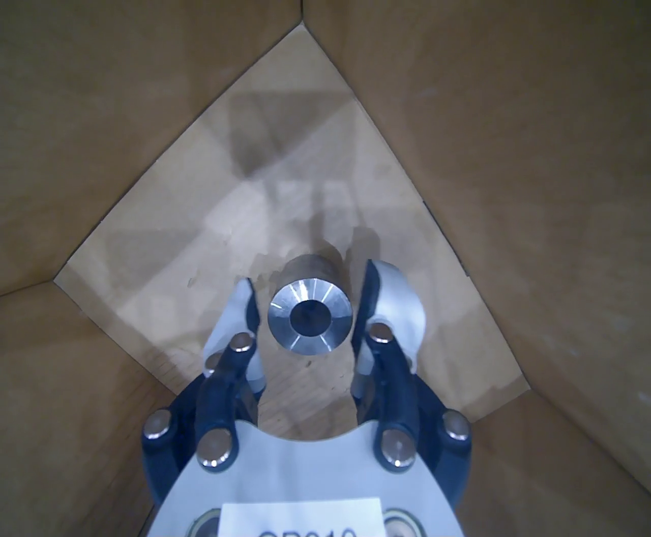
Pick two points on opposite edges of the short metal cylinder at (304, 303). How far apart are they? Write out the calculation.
Physical size: about 3.6 cm
Opposite edges: (275, 293), (351, 319)
Apparent size = sqrt((351 - 275)^2 + (319 - 293)^2) = 80 px
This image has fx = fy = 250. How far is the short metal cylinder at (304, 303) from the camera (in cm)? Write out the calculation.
Distance from the camera = focal length * physical size / apparent size = 250 * 3.6 / 80 = 11.2 cm
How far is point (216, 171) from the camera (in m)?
0.141
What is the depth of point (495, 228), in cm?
9.7
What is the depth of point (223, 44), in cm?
9.4
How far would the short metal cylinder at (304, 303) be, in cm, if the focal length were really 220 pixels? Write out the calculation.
Distance from the camera = focal length * physical size / apparent size = 220 * 3.6 / 80 = 9.9 cm
